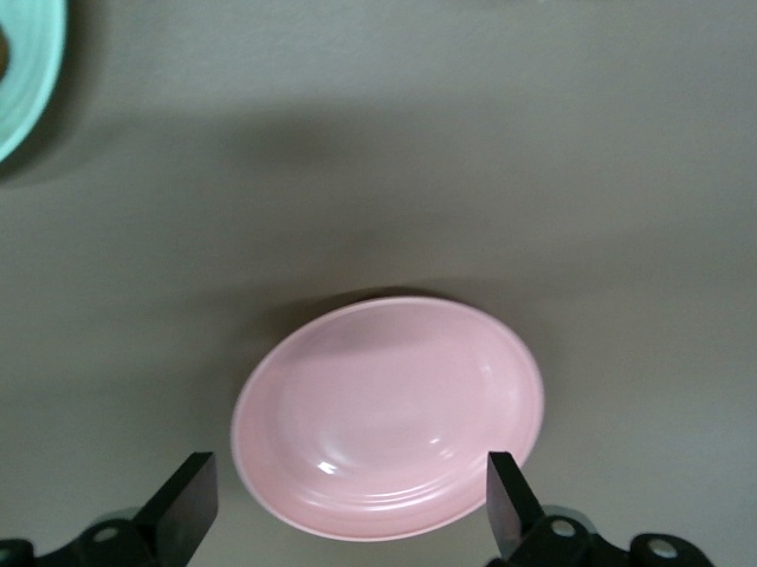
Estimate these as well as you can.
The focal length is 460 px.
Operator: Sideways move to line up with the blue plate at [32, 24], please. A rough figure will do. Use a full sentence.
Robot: I need to move sideways to line up with the blue plate at [32, 24], and the move is 13 cm to the left.
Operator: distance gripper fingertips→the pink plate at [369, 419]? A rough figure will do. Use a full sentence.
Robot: The distance from the fingertips to the pink plate at [369, 419] is 15 cm.
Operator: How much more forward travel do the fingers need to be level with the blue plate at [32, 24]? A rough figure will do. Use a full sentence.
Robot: The approach-axis offset between the TCP and the blue plate at [32, 24] is 4 cm.
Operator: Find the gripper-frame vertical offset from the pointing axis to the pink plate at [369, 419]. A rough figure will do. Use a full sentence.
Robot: The up/down offset of the pink plate at [369, 419] from the tool axis, in the end effector's frame, is 4 cm down.
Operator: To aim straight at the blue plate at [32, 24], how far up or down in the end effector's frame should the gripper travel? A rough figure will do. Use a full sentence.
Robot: To bring the jaws onto the blue plate at [32, 24] vertically in the wrist view, the gripper should travel 17 cm up.
